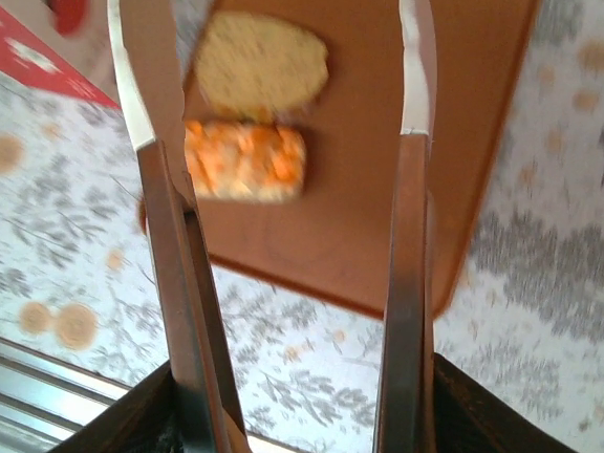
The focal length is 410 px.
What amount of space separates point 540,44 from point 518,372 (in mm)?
268

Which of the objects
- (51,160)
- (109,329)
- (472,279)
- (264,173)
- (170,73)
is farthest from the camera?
(51,160)

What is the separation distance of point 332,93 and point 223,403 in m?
0.31

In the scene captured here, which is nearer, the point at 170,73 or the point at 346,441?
the point at 170,73

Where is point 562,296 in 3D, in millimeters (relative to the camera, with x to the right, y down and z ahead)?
(202, 54, 316)

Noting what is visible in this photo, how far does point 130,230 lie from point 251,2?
230 mm

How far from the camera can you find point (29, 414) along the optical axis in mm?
340

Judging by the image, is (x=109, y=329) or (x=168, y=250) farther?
(x=109, y=329)

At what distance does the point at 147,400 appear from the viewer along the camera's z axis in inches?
2.73

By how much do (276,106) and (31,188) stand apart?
24.1 cm

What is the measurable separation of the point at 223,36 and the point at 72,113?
0.530ft

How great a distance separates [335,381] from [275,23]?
295 millimetres

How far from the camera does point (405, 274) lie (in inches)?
3.27

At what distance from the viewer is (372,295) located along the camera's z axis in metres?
0.33

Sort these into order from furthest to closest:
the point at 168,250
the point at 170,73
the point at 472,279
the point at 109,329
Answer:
the point at 109,329 → the point at 472,279 → the point at 170,73 → the point at 168,250

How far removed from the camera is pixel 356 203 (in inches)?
13.27

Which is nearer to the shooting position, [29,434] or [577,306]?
[577,306]

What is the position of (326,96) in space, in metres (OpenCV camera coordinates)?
(0.021, -0.110, 0.351)

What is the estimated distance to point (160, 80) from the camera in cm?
11.4

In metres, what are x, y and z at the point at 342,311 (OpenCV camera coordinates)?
(0.033, 0.069, 0.330)

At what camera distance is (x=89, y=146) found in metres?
0.37

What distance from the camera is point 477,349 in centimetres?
31.7

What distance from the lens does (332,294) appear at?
330 mm
